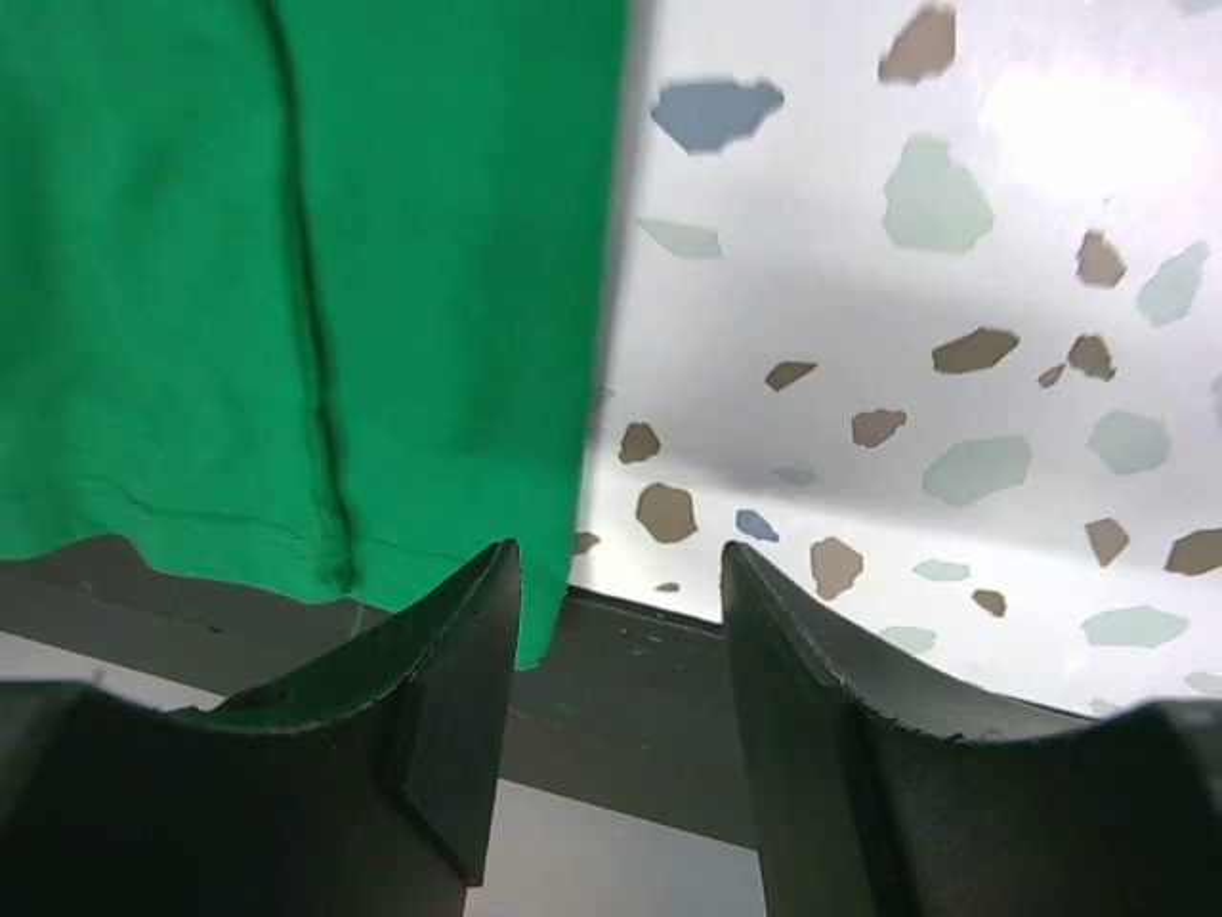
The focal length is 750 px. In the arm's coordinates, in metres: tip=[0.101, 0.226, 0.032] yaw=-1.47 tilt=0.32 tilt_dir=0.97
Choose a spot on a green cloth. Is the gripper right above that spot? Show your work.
Green cloth: pixel (302, 228)
Spot straight below the gripper: (648, 480)
Error right in the image ≈ -0.066 m
Error up in the image ≈ 0.056 m
Image right, in the arm's axes = (cos(yaw), sin(yaw)) = (cos(-1.47), sin(-1.47)) = (0.101, -0.995)
Image up, in the arm's axes = (-sin(yaw), cos(yaw)) = (0.995, 0.101)
Move = error right × image right + error up × image up = -0.066 × (0.101, -0.995) + 0.056 × (0.995, 0.101) = (0.049, 0.071) m
Goal = tip + move = (0.101, 0.226) + (0.049, 0.071) = (0.150, 0.297) m
Distance to move = √(0.049² + 0.071²) = 0.086 m
Lined up (within 0.02 m)? 0.086 ≥ 0.02, so no
